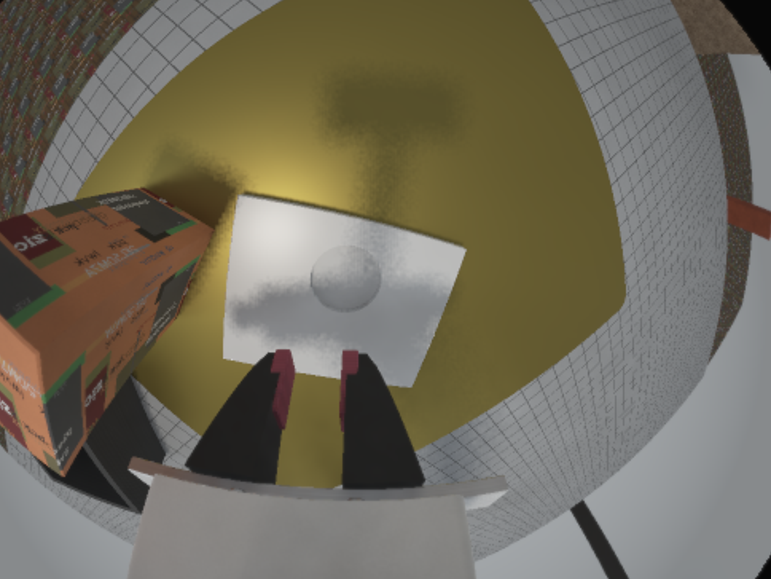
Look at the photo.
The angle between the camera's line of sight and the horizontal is 66°.
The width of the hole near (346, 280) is 4.0 centimetres.
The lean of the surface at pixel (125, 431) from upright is 0°.
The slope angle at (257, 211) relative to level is 0°.
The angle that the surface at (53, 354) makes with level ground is 90°.
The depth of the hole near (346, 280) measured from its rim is 0.5 centimetres.
